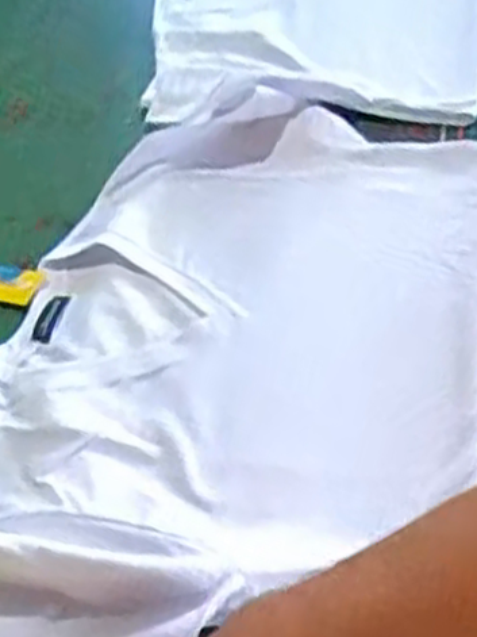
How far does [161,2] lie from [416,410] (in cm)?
66.3

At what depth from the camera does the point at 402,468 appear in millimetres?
680

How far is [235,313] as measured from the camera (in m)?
0.795

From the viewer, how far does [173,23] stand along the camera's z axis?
1.132 metres

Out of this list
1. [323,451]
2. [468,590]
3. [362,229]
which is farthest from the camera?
[362,229]

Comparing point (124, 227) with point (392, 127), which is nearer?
point (124, 227)

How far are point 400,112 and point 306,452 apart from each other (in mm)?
408

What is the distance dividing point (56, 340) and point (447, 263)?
33.1cm

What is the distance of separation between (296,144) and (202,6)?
1.006 ft

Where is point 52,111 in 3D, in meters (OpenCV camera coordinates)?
(-0.184, -0.203, 1.012)

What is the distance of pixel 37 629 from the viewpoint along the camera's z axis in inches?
23.80

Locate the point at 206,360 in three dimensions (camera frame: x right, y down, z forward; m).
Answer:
(-0.025, 0.033, 0.765)

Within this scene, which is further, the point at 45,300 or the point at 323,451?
the point at 45,300

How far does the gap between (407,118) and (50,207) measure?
353 millimetres

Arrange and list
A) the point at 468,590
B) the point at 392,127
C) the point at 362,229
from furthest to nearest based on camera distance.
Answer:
1. the point at 392,127
2. the point at 362,229
3. the point at 468,590

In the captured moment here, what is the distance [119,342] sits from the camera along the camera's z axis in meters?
0.789

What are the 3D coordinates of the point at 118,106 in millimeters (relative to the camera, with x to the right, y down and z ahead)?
(-119, -211, 1018)

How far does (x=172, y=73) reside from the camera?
3.408 feet

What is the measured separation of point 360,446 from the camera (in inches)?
27.46

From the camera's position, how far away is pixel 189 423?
723 mm

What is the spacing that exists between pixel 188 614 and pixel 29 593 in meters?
0.110

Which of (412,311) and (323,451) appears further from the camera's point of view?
(412,311)

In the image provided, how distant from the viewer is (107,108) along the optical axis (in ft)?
3.337
